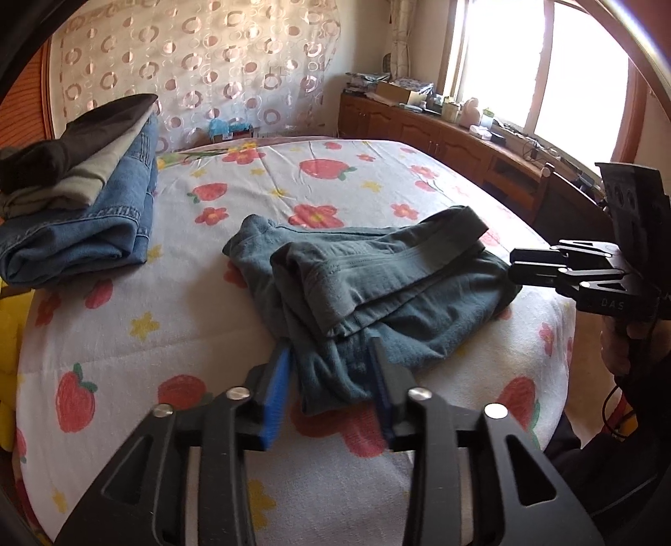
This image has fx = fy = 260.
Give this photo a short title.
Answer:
Folding Clothes with Grippers
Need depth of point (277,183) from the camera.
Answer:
0.300 meters
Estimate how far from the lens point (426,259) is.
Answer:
0.175 meters
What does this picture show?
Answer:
A black two-jawed gripper reaches towards a partly folded garment on a surface with a fruit and flower print, with another gripper on the right and a stack of folded clothes on the left.
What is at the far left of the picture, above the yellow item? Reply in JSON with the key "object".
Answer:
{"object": "stack of folded clothes"}
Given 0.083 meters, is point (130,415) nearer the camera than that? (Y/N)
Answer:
N
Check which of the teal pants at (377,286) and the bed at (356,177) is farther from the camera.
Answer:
the bed
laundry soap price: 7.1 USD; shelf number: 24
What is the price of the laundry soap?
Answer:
The laundry soap costs 7.1 USD.
